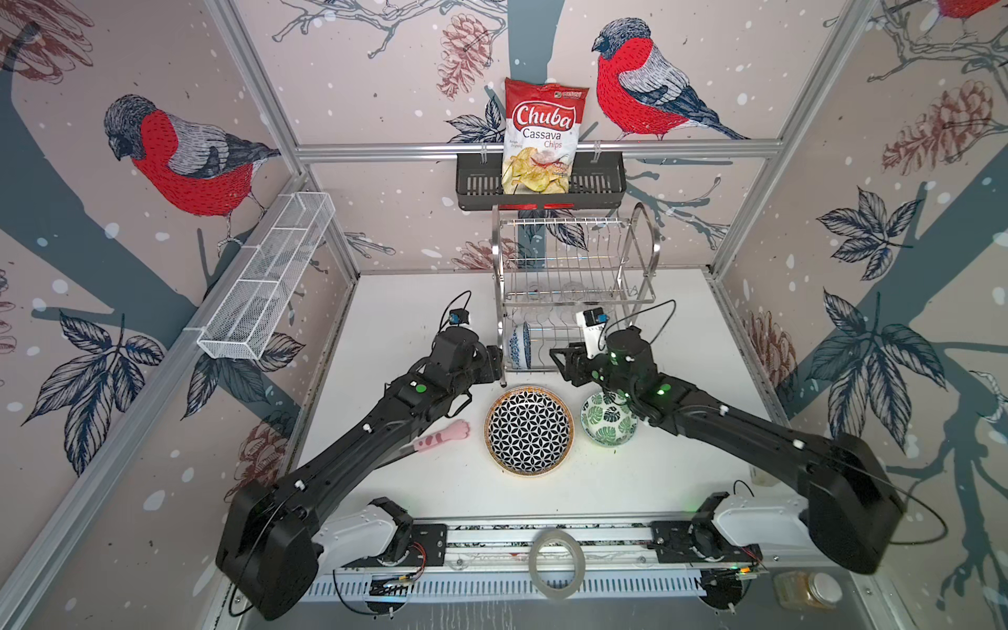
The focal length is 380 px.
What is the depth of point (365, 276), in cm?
125.2
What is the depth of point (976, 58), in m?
0.55
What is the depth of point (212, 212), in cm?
72.5
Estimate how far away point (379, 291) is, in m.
1.24
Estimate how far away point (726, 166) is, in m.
1.00
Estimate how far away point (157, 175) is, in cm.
61.5
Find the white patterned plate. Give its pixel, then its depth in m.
(529, 430), 0.877 m
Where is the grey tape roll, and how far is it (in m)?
(571, 589), 0.663 m
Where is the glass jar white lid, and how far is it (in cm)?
(796, 590), 64.7 cm
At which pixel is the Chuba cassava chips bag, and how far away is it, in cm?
(542, 122), 84.3 cm
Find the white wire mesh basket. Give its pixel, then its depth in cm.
(240, 329), 70.6 cm
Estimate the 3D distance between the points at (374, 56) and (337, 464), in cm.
81.4
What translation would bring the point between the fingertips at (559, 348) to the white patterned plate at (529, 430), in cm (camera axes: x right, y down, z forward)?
-6.1, 19.5, 5.8
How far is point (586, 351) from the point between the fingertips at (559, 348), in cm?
10.9
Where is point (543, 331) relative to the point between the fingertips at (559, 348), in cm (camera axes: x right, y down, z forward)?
-1.9, -2.2, 20.1
